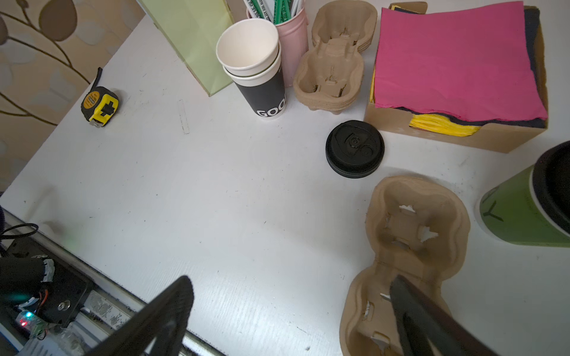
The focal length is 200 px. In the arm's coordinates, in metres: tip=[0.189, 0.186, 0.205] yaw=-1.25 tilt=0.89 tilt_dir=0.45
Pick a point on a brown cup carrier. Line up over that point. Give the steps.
Brown cup carrier: at (413, 240)
Where the gripper would land: (313, 273)
Offset right in the image ≈ 0.136 m
Offset up in the image ≈ 0.037 m
Image right, in the arm's axes = (cos(yaw), sin(yaw)) = (cos(-1.25), sin(-1.25)) = (0.315, -0.949)
Image up, in the arm's axes = (-sin(yaw), cos(yaw)) = (0.949, 0.315)
Move = offset right · image right + offset up · image up = 0.136 · (0.315, -0.949) + 0.037 · (0.949, 0.315) = (0.078, -0.117) m
Goal = tip + move = (0.189, 0.186) + (0.078, -0.117) = (0.267, 0.069) m
Distance to move = √(0.078² + (-0.117)²) = 0.141 m
Lined up already (within 0.02 m)? 0.141 ≥ 0.02, so no
